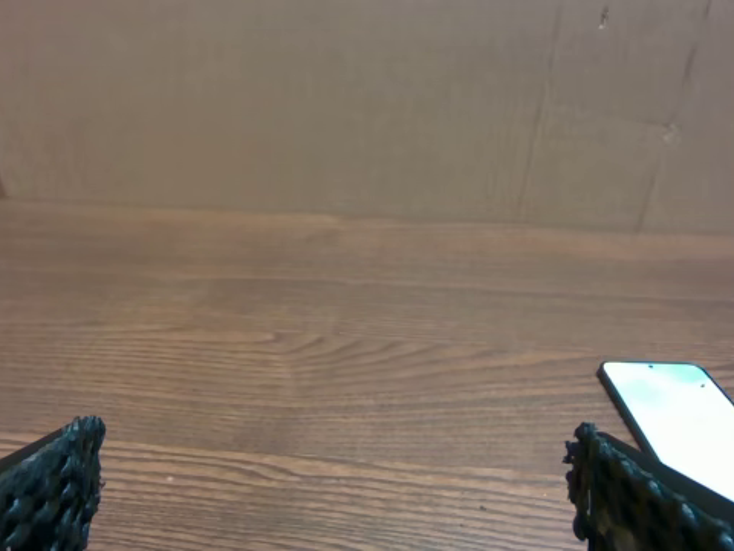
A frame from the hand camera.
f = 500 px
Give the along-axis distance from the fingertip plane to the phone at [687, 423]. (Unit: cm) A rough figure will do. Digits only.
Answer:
17
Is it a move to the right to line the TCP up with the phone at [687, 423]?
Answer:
Yes.
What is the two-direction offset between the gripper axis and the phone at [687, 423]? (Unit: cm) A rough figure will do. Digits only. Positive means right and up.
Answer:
[22, -15]
